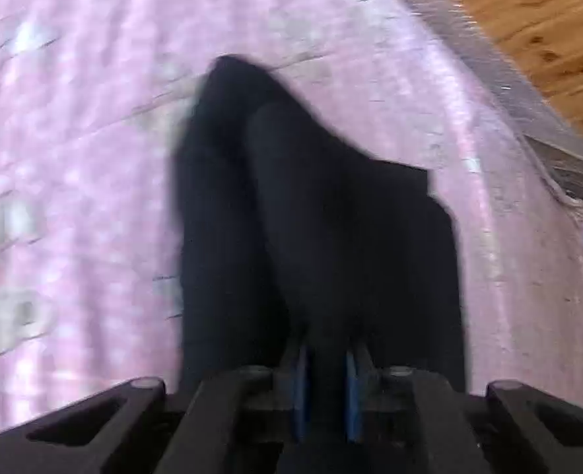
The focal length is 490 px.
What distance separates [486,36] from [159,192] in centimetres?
45.7

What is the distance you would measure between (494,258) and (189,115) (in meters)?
0.36

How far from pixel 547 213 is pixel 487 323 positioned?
0.37m

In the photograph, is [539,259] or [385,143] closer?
[385,143]

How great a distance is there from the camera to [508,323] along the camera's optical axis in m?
0.45

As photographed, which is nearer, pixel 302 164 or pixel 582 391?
pixel 302 164

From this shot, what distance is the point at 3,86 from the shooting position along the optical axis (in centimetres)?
15.7

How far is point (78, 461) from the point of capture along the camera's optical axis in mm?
64

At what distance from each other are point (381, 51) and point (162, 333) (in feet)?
1.04

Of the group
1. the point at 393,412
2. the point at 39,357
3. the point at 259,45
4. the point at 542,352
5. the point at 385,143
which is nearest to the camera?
the point at 393,412

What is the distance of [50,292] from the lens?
0.15 m

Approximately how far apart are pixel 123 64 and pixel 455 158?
0.34m

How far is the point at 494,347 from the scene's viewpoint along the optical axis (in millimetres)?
409

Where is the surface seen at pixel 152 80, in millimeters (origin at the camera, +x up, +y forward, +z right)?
(71, 212, -65)

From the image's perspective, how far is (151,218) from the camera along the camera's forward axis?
19.4 centimetres

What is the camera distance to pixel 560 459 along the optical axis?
6.1 cm

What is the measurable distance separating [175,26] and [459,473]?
0.774 ft

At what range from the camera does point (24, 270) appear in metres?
0.15

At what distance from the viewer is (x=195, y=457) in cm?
6.7

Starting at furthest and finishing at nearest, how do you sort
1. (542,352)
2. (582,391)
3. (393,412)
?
(582,391), (542,352), (393,412)

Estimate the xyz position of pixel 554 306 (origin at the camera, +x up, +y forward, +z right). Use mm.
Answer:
(-97, 593, 354)

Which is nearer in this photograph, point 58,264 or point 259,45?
point 58,264

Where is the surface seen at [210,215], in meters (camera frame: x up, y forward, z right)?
(0.008, 0.173, -0.029)
